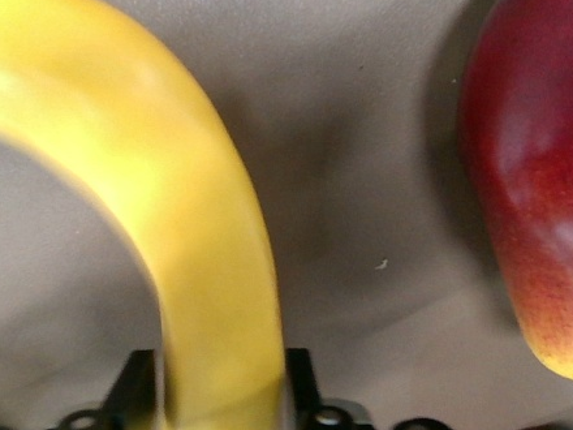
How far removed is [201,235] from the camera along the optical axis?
130 mm

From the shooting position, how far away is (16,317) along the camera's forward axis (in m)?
0.159

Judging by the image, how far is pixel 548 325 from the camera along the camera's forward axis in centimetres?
14.1

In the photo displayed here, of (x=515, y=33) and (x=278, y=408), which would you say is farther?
(x=278, y=408)

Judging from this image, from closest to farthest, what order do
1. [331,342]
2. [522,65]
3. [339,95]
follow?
[522,65] < [339,95] < [331,342]

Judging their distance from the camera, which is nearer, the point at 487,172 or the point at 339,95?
the point at 487,172

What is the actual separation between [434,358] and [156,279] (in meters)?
0.107

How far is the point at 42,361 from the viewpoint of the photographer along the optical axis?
167 millimetres

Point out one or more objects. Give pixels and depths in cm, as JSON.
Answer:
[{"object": "banana", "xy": [158, 207], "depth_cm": 12.7}]

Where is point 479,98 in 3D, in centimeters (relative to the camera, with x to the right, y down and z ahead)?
(4.5, -2.7, 12.0)

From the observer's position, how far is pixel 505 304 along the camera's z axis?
7.21 inches

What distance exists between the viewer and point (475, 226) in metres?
0.169

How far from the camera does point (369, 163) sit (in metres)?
0.155

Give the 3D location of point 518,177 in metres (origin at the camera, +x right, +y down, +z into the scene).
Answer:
(0.052, -0.008, 0.117)

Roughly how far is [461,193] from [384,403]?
84 millimetres

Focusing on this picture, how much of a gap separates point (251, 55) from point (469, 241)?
0.306 feet

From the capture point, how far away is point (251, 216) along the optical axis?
0.140m
